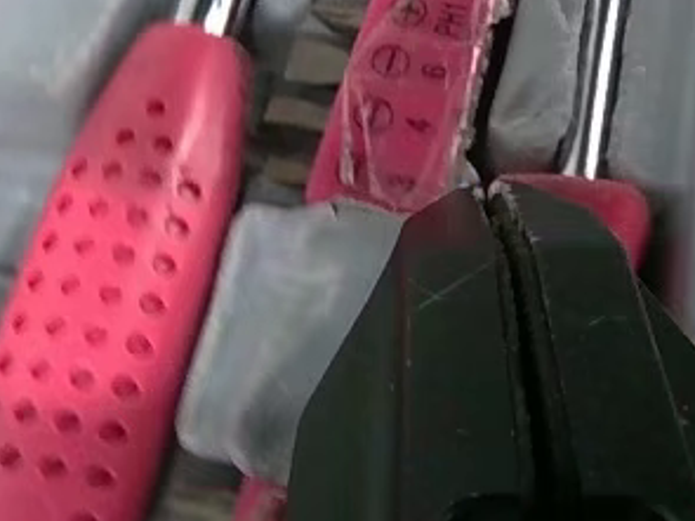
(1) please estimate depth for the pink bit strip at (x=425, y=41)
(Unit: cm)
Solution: 10.9 cm.
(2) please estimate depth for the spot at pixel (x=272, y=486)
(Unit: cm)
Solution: 9.5 cm.
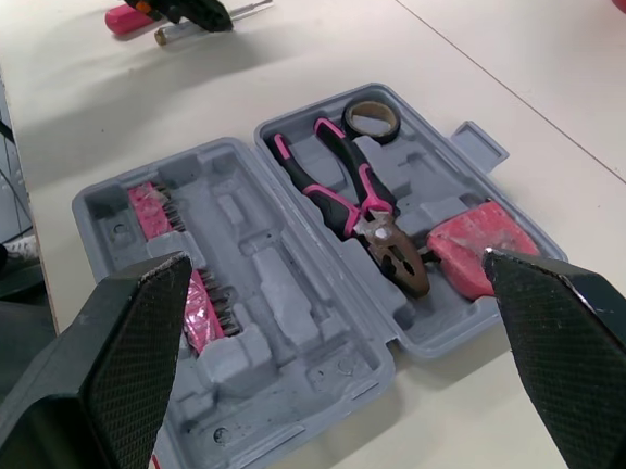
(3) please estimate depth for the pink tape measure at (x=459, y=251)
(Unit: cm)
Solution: 25.2 cm.
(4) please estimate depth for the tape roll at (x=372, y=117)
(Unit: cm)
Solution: 33.3 cm.
